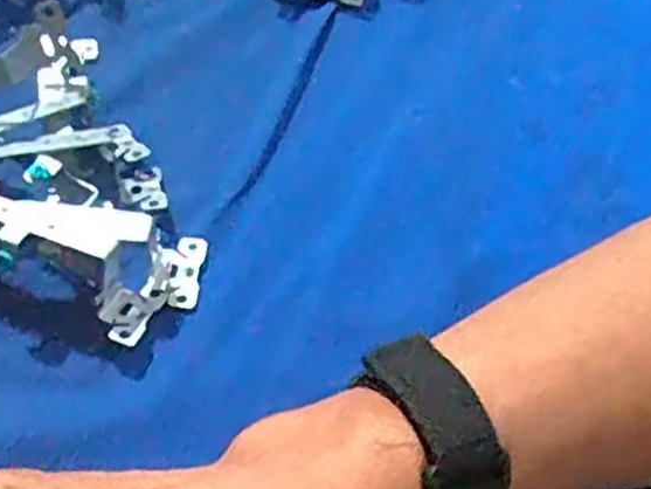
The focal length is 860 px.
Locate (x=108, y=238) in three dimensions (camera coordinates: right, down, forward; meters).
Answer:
(-0.081, -0.002, 0.318)

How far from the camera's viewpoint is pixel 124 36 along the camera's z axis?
16.73 inches

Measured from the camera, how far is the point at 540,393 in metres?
0.260

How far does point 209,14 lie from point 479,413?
26.9 centimetres

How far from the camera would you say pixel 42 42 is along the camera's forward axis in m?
0.354

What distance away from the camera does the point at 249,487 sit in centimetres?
24.2

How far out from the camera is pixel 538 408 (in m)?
0.260

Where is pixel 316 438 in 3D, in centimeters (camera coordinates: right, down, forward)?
(-0.3, 5.8, 25.7)

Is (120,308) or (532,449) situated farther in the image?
(120,308)

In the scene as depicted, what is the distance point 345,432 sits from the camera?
25.6 centimetres

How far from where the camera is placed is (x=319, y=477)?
0.242m

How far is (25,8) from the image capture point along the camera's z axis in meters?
0.420

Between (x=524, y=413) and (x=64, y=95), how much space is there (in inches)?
8.81

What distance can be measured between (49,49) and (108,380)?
141 millimetres

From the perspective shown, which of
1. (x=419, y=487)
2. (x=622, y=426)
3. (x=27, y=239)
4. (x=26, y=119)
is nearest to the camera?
(x=419, y=487)

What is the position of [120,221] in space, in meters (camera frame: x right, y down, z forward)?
(-0.078, -0.009, 0.323)

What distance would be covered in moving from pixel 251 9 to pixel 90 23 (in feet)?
0.267

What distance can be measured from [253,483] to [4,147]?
17.5 cm

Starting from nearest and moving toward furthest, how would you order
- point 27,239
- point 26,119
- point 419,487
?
point 419,487 < point 27,239 < point 26,119

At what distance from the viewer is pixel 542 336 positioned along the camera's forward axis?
274 millimetres

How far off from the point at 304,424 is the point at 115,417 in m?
0.088

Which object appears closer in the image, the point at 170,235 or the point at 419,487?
the point at 419,487

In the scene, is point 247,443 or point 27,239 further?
point 27,239
